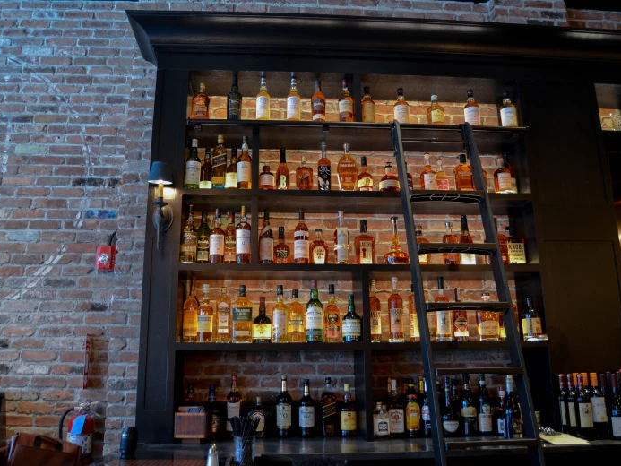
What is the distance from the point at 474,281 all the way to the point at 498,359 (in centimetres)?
48

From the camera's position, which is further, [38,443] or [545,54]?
[545,54]

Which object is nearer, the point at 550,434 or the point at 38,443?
the point at 38,443

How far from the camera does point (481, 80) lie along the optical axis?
3.22 meters

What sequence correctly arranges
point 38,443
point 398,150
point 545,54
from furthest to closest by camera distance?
point 545,54
point 398,150
point 38,443

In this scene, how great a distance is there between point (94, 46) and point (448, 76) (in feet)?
7.50

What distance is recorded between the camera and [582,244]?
308 centimetres

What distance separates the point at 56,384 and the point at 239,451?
1436 mm

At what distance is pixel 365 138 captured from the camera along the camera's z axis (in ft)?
10.4

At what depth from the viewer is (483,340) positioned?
295cm

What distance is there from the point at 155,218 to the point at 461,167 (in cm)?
182

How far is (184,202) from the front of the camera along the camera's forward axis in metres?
2.93

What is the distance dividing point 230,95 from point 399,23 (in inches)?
41.4

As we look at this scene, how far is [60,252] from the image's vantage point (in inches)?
125

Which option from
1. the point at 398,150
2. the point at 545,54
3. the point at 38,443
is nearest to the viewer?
the point at 38,443

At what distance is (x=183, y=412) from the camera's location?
8.59 ft

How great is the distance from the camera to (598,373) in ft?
9.53

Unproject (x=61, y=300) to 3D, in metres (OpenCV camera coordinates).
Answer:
(-1.48, 0.40, 3.10)

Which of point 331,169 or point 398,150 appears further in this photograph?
point 331,169

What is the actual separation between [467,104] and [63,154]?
99.9 inches

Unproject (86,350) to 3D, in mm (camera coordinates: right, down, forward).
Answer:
(-1275, 670, 2974)

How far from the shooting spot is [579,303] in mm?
3004

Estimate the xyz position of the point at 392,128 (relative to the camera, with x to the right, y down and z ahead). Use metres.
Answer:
(0.44, -0.56, 2.87)
